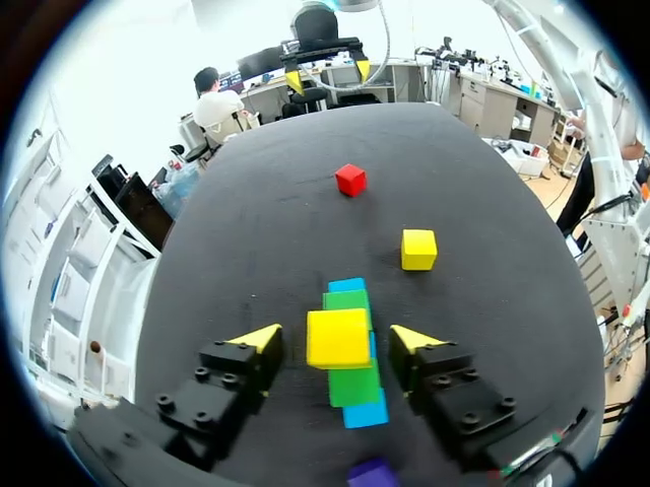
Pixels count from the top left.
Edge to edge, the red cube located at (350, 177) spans 4.1 centimeters.
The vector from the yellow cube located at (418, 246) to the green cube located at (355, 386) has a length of 13.8 centimeters.
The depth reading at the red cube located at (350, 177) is 27.2 centimeters.
